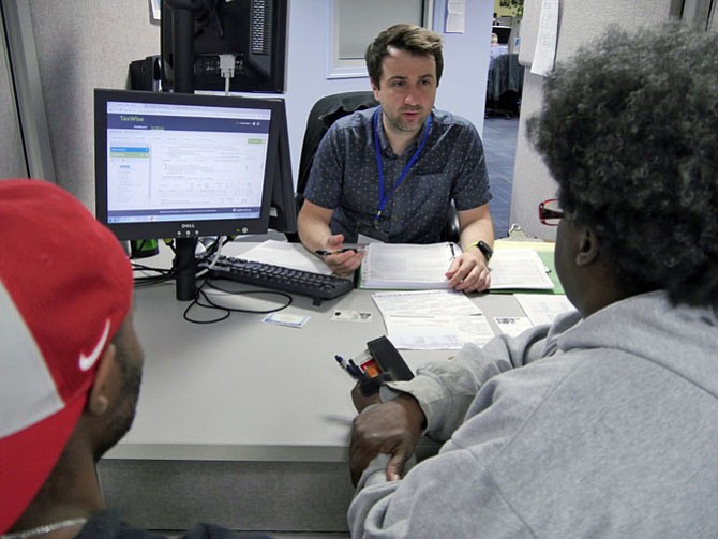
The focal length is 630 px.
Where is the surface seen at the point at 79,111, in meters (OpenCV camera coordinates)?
(-0.70, -0.39, 1.59)

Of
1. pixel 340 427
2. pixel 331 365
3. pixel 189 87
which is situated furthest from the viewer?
pixel 189 87

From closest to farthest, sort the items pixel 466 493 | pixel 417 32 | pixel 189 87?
pixel 466 493
pixel 189 87
pixel 417 32

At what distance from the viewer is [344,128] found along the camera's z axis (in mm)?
2006

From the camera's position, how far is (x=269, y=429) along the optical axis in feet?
3.11

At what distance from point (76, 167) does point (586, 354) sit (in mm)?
1377

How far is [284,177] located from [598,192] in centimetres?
93

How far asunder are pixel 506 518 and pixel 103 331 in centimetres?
40

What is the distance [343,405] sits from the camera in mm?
1020

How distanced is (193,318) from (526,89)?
5.92 feet

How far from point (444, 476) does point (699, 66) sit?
0.47 metres

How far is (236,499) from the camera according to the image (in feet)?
3.53

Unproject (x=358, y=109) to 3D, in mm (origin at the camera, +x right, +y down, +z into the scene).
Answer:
(-2, -591, 2344)

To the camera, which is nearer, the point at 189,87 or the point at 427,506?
the point at 427,506

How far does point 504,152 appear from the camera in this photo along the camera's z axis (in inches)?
251

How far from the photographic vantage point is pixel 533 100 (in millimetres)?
2461

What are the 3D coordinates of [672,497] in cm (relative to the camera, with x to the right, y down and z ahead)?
(28, 20, 57)

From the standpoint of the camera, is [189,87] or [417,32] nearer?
[189,87]

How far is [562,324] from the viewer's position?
0.95 metres

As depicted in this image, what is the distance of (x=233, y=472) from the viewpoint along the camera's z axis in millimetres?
1051

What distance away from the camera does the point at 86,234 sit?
1.65ft

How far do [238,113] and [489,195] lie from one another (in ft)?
3.14

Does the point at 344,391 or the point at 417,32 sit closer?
the point at 344,391
